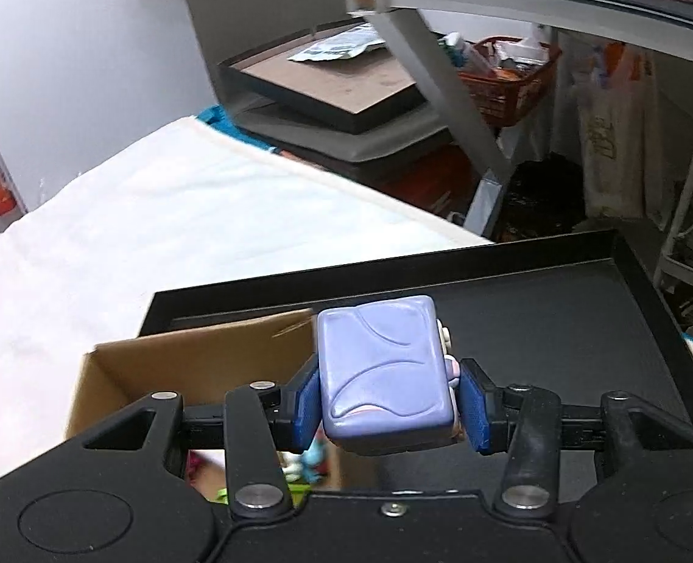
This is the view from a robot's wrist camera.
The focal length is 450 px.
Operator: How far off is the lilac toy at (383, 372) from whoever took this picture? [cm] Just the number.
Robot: 11.4
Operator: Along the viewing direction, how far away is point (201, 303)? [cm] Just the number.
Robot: 37.2
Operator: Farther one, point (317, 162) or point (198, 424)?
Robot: point (317, 162)
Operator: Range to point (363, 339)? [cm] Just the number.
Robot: 12.0
